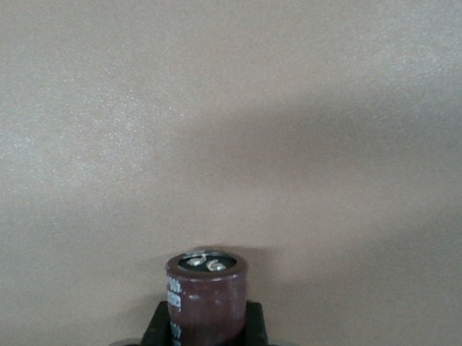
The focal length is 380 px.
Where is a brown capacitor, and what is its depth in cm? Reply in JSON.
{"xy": [206, 280], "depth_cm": 12.5}
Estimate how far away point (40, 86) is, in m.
0.151
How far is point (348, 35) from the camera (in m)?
0.144
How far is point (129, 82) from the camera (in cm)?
15.0
